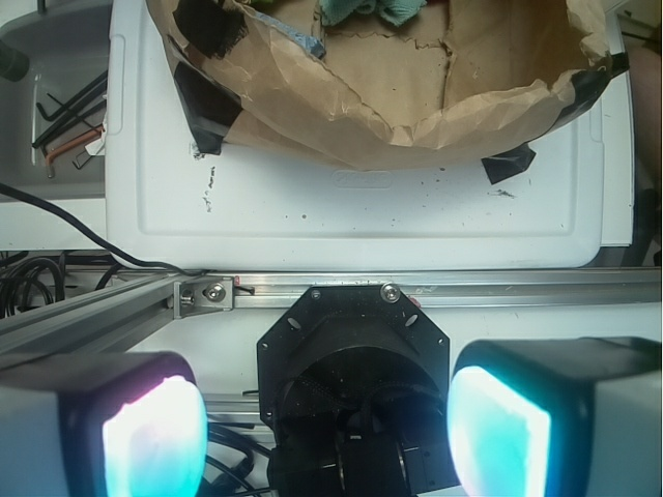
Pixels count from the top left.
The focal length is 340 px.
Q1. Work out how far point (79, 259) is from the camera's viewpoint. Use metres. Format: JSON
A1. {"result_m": 0.315}

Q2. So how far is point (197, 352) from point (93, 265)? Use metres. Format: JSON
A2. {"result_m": 0.130}

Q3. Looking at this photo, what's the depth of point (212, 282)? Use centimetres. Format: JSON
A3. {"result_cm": 28.3}

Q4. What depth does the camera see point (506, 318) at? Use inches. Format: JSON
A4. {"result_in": 11.9}

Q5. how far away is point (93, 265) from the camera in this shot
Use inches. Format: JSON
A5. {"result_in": 12.4}

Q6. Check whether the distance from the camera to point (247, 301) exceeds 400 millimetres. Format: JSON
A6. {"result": false}

